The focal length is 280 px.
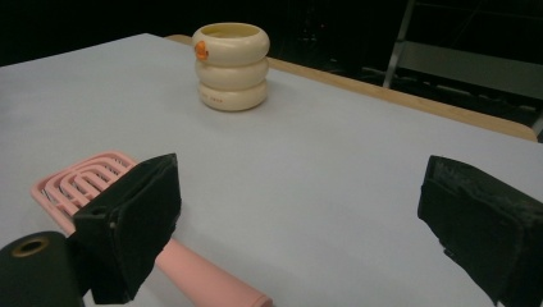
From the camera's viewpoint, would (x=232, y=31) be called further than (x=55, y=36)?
No

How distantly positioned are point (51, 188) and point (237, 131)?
19.6 cm

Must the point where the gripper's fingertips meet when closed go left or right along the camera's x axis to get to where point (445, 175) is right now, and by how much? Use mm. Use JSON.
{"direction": "right", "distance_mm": 40}

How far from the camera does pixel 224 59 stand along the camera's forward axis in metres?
0.339

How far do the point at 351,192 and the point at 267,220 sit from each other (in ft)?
0.295

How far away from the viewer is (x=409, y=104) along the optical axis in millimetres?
467

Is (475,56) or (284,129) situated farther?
(475,56)

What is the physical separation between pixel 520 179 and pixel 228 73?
35.0 cm

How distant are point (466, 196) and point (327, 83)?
47.6cm

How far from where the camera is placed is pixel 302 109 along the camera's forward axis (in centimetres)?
40.3

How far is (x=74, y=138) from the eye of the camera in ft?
1.080

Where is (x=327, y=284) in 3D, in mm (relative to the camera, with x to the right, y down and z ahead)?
(40, 95, 200)

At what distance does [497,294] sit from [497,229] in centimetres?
1.5

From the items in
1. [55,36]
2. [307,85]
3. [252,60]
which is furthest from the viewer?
[55,36]

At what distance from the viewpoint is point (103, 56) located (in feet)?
1.792

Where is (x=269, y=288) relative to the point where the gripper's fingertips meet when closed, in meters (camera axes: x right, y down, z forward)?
(-0.010, 0.089, 0.084)

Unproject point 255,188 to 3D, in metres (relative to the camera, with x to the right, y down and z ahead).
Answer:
(-0.015, 0.035, 0.274)

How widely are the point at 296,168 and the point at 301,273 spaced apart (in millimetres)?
119

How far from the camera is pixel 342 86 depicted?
515 mm

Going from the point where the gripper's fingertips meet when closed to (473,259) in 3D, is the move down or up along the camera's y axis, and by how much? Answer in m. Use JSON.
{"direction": "down", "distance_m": 0.020}

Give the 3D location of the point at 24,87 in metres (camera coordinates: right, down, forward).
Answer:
(-0.382, -0.102, 0.430)

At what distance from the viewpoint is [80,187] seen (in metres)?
0.226

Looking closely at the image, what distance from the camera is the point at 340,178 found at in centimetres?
28.8

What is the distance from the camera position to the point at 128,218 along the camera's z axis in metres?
0.063

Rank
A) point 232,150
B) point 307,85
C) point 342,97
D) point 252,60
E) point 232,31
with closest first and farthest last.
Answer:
point 232,150, point 252,60, point 232,31, point 342,97, point 307,85

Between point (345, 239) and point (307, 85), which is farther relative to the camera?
point (307, 85)

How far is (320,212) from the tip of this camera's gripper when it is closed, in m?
0.152
